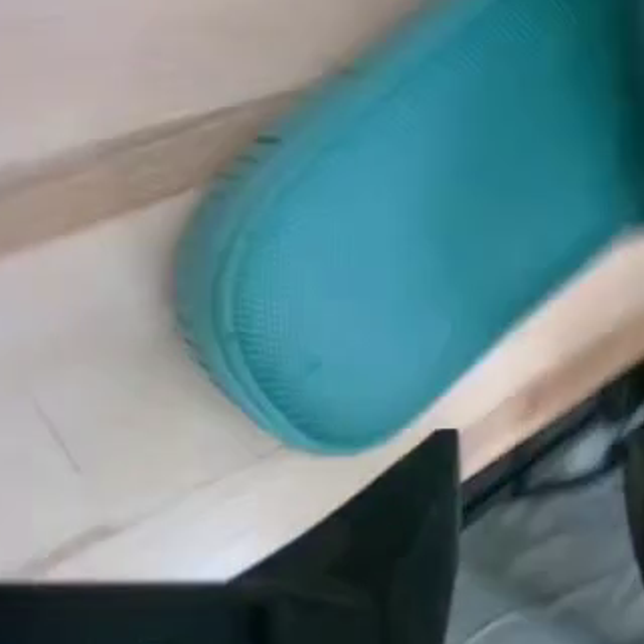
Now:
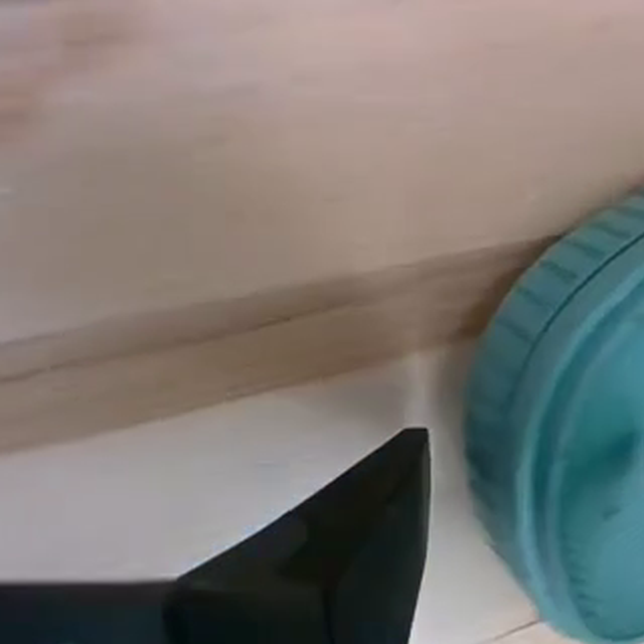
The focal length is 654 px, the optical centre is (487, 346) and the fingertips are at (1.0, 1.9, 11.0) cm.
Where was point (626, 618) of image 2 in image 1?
[360, 429]
